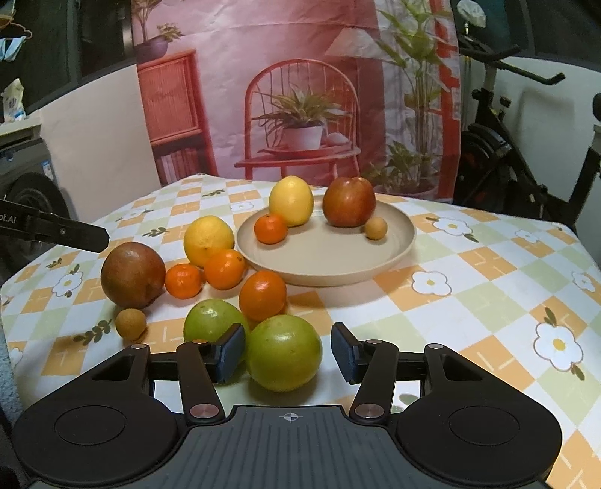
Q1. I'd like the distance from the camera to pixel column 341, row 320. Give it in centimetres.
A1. Approx. 22 centimetres

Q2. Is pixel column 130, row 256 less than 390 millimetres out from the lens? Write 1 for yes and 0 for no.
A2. 1

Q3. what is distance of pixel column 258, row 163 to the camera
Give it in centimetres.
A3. Approx. 93 centimetres

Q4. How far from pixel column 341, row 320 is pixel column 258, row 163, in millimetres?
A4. Approx. 828 millimetres

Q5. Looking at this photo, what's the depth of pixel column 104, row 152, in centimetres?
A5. Approx. 101 centimetres

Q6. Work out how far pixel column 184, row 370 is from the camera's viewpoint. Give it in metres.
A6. Approx. 0.07 metres

